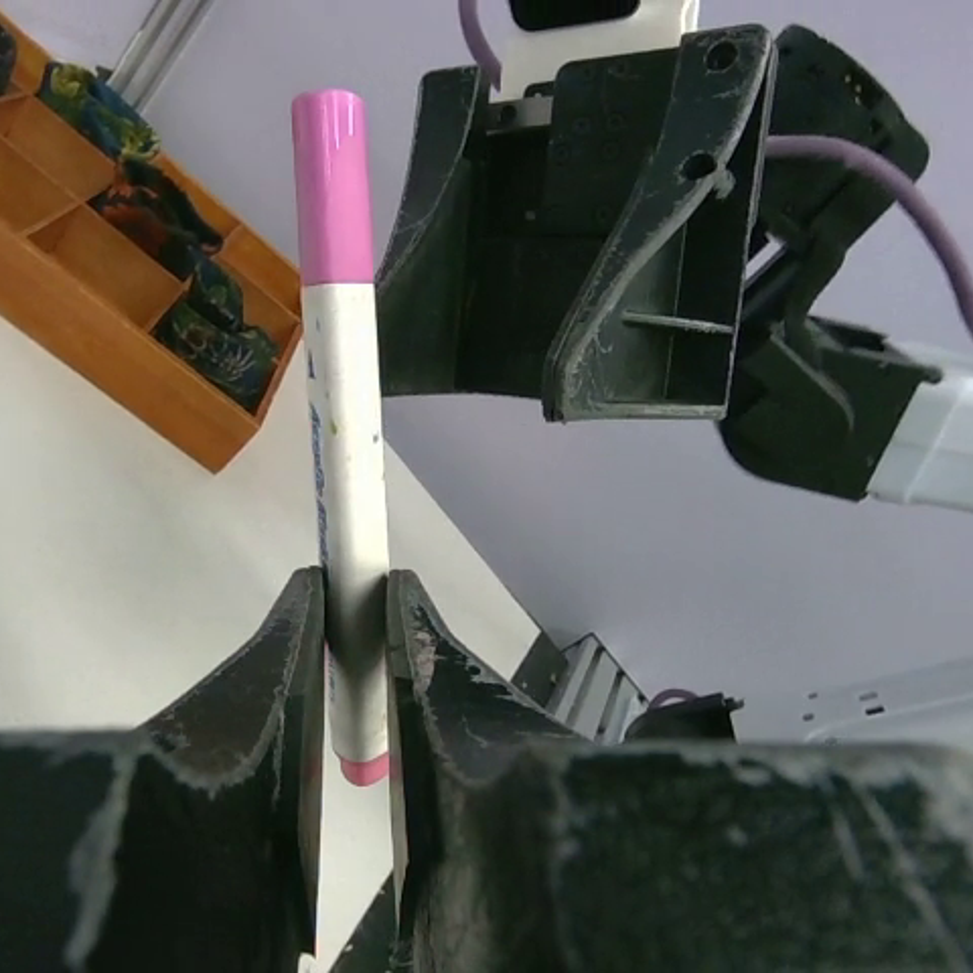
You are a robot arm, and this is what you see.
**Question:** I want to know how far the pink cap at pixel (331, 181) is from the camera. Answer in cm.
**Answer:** 12.5 cm

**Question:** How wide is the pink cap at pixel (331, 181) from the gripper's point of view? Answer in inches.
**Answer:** 0.5 in

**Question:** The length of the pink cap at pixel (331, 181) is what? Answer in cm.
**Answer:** 2.9 cm

